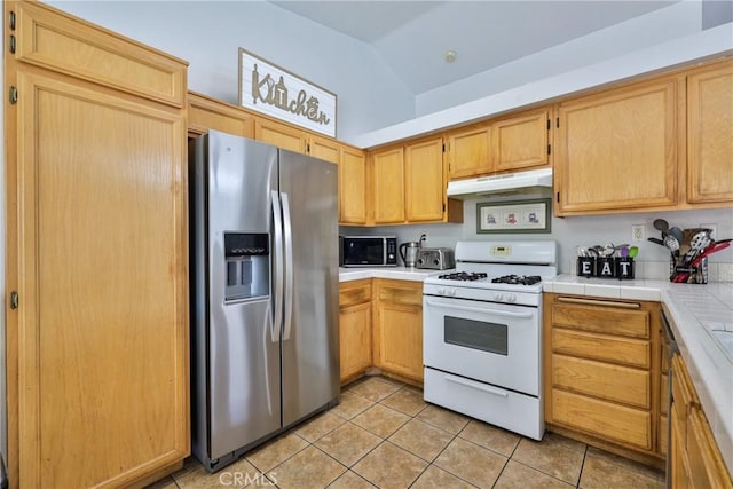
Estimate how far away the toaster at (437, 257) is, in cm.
286.5
